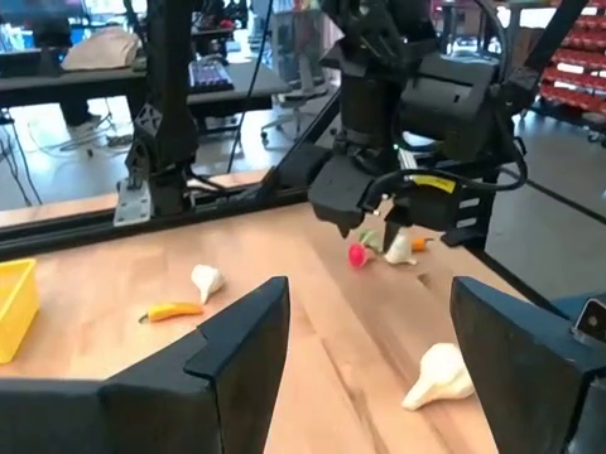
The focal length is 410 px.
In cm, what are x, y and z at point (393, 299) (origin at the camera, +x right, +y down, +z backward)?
(10.2, 8.2, -45.4)

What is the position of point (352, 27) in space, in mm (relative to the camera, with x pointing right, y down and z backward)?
(39, -156, -317)

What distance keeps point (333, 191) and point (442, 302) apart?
188 mm

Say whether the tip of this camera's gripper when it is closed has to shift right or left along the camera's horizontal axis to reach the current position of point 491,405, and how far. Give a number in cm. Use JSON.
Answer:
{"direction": "right", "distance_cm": 2.1}

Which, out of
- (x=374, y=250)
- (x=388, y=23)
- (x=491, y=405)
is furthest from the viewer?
(x=374, y=250)

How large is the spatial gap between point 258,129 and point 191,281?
321.8 centimetres

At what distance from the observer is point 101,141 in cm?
354.5

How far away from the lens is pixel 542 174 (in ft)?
8.712

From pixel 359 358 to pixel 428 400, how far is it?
0.254ft

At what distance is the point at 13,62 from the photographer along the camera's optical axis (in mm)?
1048

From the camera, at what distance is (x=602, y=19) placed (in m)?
3.119

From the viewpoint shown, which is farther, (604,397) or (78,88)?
(78,88)

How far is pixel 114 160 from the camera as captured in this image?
3.200m

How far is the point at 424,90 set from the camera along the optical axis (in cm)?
31.9

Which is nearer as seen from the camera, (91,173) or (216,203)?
(216,203)

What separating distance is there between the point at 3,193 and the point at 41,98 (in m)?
2.187

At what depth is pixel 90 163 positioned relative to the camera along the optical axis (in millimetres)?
3170

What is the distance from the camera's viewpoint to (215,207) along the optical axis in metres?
0.648

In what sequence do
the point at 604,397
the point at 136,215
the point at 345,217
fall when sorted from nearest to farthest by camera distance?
the point at 604,397, the point at 345,217, the point at 136,215

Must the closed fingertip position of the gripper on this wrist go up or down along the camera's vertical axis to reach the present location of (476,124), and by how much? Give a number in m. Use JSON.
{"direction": "up", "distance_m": 0.099}

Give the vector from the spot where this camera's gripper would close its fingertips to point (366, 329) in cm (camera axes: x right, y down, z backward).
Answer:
(4.7, 8.6, -30.8)

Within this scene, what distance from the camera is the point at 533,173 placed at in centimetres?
268.5

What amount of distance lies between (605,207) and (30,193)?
11.521 ft

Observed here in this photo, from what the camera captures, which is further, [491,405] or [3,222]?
[3,222]

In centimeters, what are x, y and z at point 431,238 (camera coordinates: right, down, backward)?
(17.8, 1.7, -55.4)

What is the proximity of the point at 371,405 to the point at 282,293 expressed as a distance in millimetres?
286

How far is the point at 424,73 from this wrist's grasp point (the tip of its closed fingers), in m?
0.268
